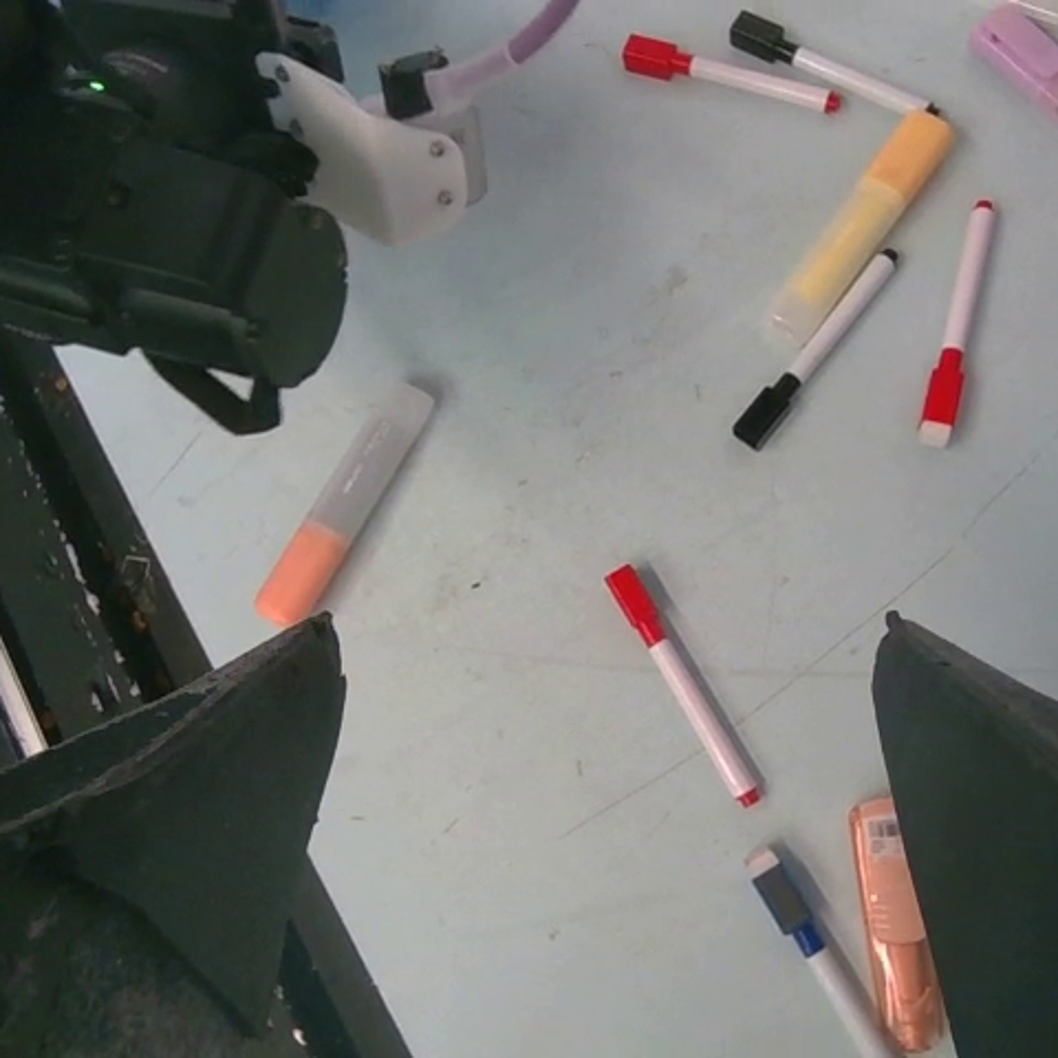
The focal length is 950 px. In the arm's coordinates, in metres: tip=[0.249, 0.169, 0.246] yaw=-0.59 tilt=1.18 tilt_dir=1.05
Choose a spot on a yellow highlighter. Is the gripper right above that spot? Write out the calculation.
Yellow highlighter: at (915, 148)
Going straight down, the gripper lands at: (709, 734)
Gap right in the picture ≈ 0.097 m
Gap up in the picture ≈ 0.241 m
Picture right, in the arm's axes = (cos(yaw), sin(yaw)) = (cos(-0.59), sin(-0.59)) = (0.831, -0.556)
Picture up, in the arm's axes = (-sin(yaw), cos(yaw)) = (0.556, 0.831)
Move = gap right × picture right + gap up × picture up = 0.097 × (0.831, -0.556) + 0.241 × (0.556, 0.831) = (0.215, 0.146) m
Target = tip + move = (0.249, 0.169) + (0.215, 0.146) = (0.464, 0.315) m
Distance to move = √(0.215² + 0.146²) = 0.260 m
Lined up (within 0.02 m)? 0.260 ≥ 0.02, so no
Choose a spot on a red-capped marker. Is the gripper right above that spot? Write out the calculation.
Red-capped marker: at (624, 583)
Going straight down, the gripper lands at: (709, 734)
Gap right in the picture ≈ -0.031 m
Gap up in the picture ≈ 0.060 m
Picture right, in the arm's axes = (cos(yaw), sin(yaw)) = (cos(-0.59), sin(-0.59)) = (0.831, -0.556)
Picture up, in the arm's axes = (-sin(yaw), cos(yaw)) = (0.556, 0.831)
Move = gap right × picture right + gap up × picture up = -0.031 × (0.831, -0.556) + 0.060 × (0.556, 0.831) = (0.008, 0.067) m
Target = tip + move = (0.249, 0.169) + (0.008, 0.067) = (0.257, 0.236) m
Distance to move = √(0.008² + 0.067²) = 0.067 m
Lined up (within 0.02 m)? 0.067 ≥ 0.02, so no
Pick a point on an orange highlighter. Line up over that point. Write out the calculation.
Orange highlighter: at (300, 578)
Going straight down, the gripper lands at: (709, 734)
Gap right in the picture ≈ -0.169 m
Gap up in the picture ≈ 0.066 m
Picture right, in the arm's axes = (cos(yaw), sin(yaw)) = (cos(-0.59), sin(-0.59)) = (0.831, -0.556)
Picture up, in the arm's axes = (-sin(yaw), cos(yaw)) = (0.556, 0.831)
Move = gap right × picture right + gap up × picture up = -0.169 × (0.831, -0.556) + 0.066 × (0.556, 0.831) = (-0.104, 0.149) m
Target = tip + move = (0.249, 0.169) + (-0.104, 0.149) = (0.145, 0.318) m
Distance to move = √((-0.104)² + 0.149²) = 0.182 m
Lined up already (within 0.02 m)? 0.182 ≥ 0.02, so no
